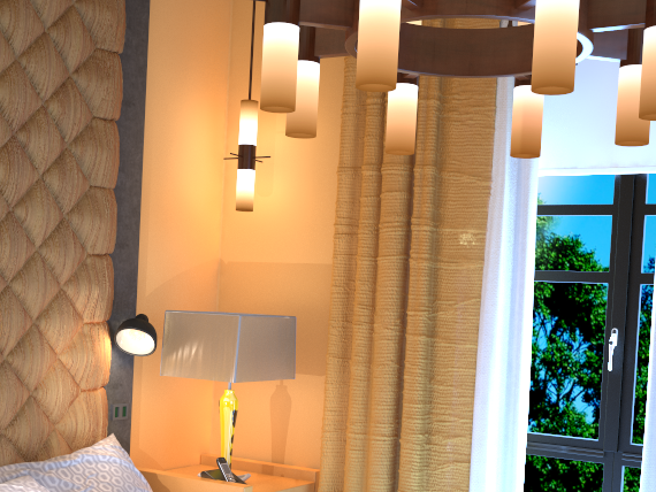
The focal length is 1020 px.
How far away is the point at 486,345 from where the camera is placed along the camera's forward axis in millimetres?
4372

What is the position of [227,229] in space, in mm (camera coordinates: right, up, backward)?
(-522, 85, -5298)

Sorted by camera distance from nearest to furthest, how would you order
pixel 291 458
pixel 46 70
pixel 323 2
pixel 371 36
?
pixel 371 36 < pixel 323 2 < pixel 46 70 < pixel 291 458

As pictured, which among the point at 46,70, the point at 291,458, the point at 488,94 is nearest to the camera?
the point at 46,70

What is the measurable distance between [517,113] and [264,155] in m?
2.36

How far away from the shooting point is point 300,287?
5.05 m

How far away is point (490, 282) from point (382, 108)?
37.2 inches

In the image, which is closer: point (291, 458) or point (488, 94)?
point (488, 94)

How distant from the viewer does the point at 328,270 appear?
16.3 feet

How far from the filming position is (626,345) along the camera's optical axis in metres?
4.49

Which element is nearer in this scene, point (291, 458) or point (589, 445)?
point (589, 445)

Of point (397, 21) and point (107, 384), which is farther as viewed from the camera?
point (107, 384)

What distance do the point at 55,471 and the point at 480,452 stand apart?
1779mm

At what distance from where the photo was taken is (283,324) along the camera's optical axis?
4.69 m

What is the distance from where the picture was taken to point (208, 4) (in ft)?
17.1

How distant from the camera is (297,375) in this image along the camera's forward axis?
5019mm

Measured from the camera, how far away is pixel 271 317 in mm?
4598

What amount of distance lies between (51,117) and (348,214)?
4.56ft

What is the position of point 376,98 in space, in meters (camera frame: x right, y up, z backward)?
(0.22, 0.66, -4.68)

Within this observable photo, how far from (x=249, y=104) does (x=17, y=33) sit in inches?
51.1

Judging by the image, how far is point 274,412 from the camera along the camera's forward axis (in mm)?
5070

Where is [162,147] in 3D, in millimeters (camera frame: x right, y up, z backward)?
(-787, 466, -4903)

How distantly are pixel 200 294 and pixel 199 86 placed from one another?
1.04 m
